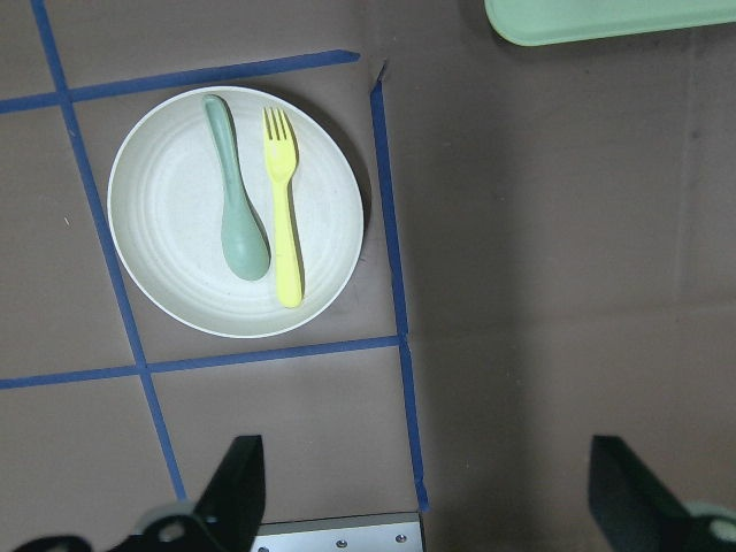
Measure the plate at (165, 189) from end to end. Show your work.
Real span ~ 20.3 cm
Opposite edges: (141, 119), (327, 305)
Apparent span = sqrt((327 - 141)**2 + (305 - 119)**2) = 263 px
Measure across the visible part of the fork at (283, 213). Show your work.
Real span ~ 16.1 cm
Opposite edges: (277, 108), (290, 307)
Apparent span = sqrt((290 - 277)**2 + (307 - 108)**2) = 199 px
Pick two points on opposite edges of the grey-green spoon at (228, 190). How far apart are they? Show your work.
Real span ~ 15.1 cm
Opposite edges: (202, 98), (254, 279)
Apparent span = sqrt((254 - 202)**2 + (279 - 98)**2) = 188 px
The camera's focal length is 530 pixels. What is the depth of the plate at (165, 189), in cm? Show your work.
Distance = focal length * real span / apparent span = 530 * 20.3 / 263 = 40.9 cm
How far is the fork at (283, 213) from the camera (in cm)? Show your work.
Distance = focal length * real span / apparent span = 530 * 16.1 / 199 = 42.9 cm
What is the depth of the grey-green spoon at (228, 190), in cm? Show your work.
Distance = focal length * real span / apparent span = 530 * 15.1 / 188 = 42.6 cm
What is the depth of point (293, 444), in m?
0.513
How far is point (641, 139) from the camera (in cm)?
42.0
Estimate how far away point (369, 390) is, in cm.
49.4
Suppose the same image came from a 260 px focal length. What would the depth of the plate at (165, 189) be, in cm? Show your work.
Distance = focal length * real span / apparent span = 260 * 20.3 / 263 = 20.1 cm
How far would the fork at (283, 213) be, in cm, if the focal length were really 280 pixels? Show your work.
Distance = focal length * real span / apparent span = 280 * 16.1 / 199 = 22.7 cm
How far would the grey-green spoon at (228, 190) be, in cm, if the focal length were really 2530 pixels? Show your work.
Distance = focal length * real span / apparent span = 2530 * 15.1 / 188 = 203.2 cm
